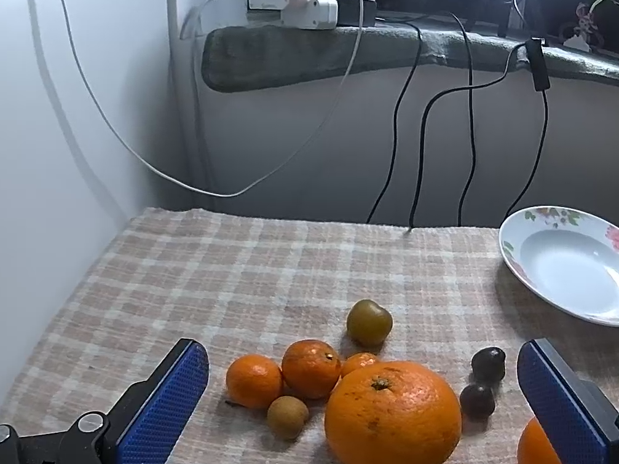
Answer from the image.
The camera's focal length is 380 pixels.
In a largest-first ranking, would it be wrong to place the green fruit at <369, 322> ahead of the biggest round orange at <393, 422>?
Yes.
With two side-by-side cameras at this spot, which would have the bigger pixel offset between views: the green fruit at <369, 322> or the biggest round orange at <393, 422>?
The biggest round orange.
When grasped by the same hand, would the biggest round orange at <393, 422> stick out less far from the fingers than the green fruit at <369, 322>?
No.
